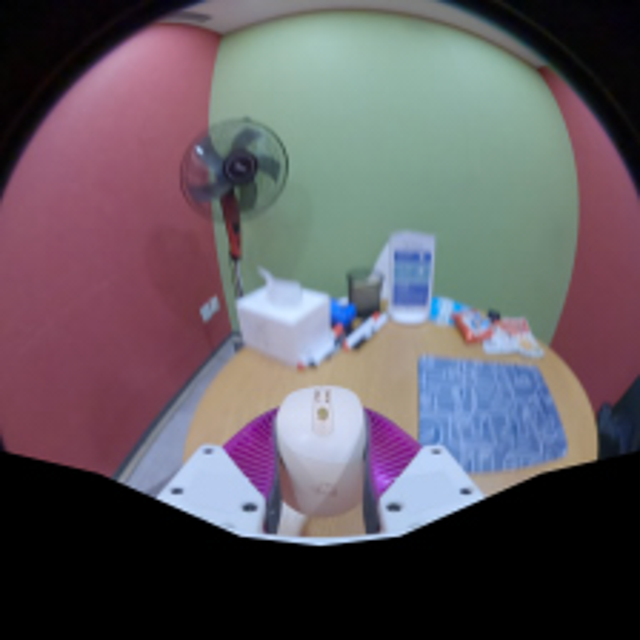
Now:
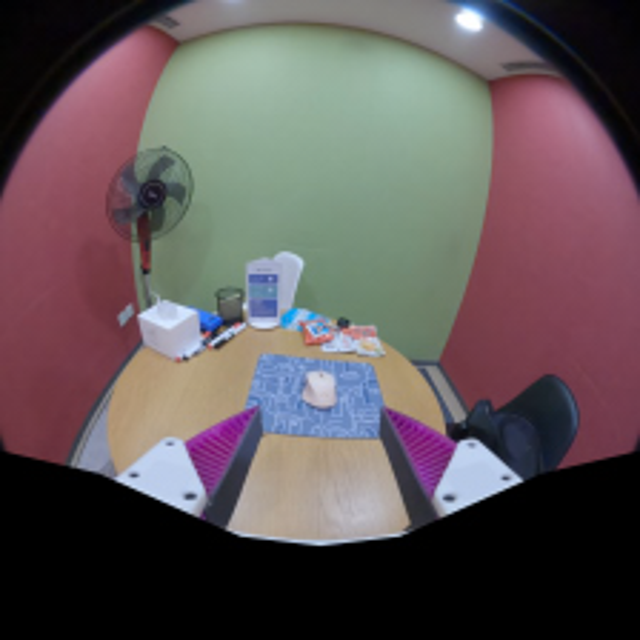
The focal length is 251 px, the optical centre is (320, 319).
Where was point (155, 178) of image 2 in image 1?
[242, 149]
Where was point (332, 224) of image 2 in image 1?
[446, 205]
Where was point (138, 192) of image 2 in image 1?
[221, 165]
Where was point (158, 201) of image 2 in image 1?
[248, 175]
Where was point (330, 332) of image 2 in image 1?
[489, 327]
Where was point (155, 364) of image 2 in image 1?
[265, 373]
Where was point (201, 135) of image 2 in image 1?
[283, 113]
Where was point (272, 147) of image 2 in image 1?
[369, 121]
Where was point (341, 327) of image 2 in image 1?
[493, 319]
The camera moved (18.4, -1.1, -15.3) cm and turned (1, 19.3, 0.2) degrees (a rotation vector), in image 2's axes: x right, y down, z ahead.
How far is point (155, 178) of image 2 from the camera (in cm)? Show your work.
In image 1: (242, 149)
Lens distortion: too large to triangulate
Depth by eye ≈ 75.6 cm
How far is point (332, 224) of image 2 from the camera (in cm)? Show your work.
In image 1: (446, 205)
Lens distortion: too large to triangulate
Depth by eye ≈ 139.0 cm
